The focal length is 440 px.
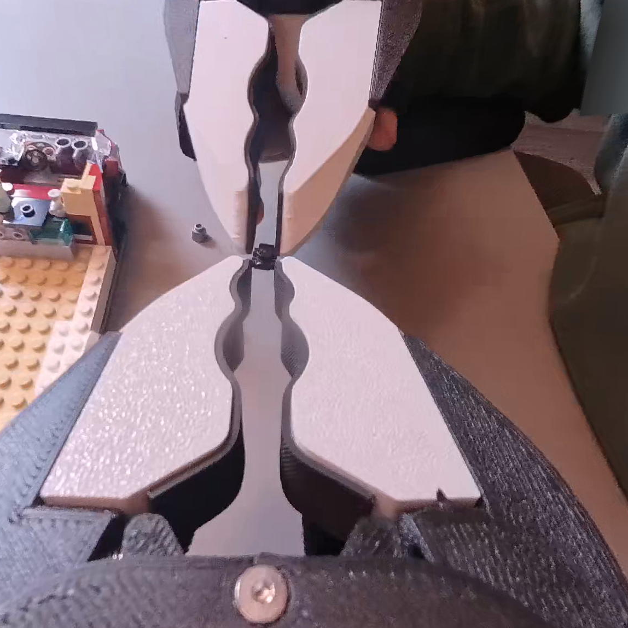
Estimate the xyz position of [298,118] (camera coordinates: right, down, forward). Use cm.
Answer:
(-0.6, -6.5, 14.3)

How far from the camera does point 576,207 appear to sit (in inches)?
12.67

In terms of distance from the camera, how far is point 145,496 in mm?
63

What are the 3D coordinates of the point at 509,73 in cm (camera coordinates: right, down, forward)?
(13.4, -17.1, 32.0)

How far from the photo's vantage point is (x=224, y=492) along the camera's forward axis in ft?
0.25

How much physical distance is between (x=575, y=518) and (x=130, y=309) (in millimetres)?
191

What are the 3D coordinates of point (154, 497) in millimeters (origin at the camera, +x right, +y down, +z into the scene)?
(-24, 26, 63)

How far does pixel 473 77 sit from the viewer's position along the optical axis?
31.5 centimetres

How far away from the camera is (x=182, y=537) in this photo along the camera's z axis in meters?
0.07

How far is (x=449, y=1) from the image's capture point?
0.26 meters

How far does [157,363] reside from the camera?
0.09 metres

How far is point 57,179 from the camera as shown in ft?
0.67

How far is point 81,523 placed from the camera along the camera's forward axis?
0.06 metres

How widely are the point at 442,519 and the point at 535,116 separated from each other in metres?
0.45
